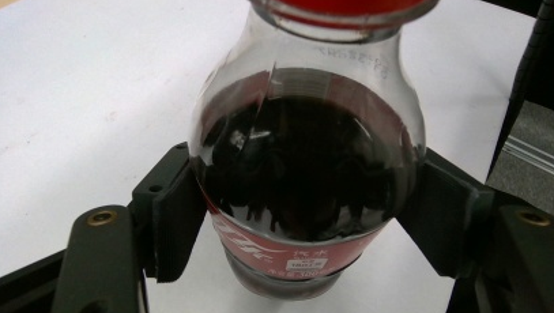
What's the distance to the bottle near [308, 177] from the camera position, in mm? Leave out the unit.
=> 63
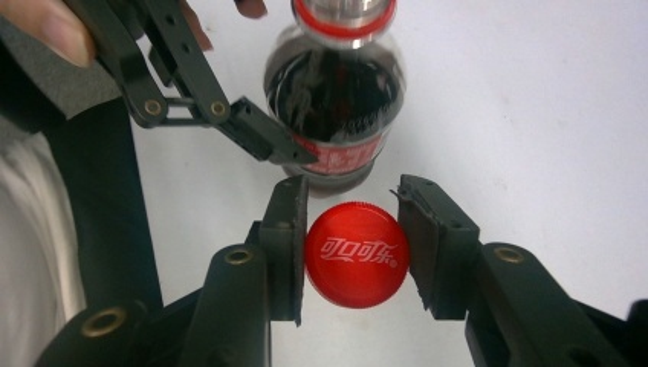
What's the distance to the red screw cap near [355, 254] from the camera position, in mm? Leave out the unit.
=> 79
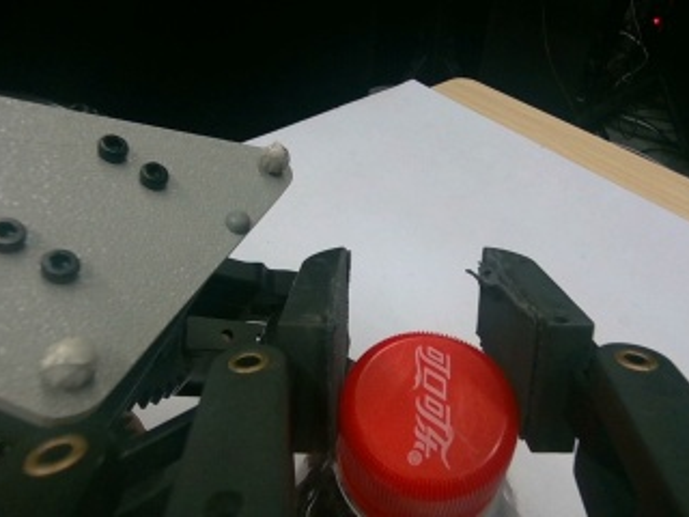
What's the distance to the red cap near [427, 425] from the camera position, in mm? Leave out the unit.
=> 70
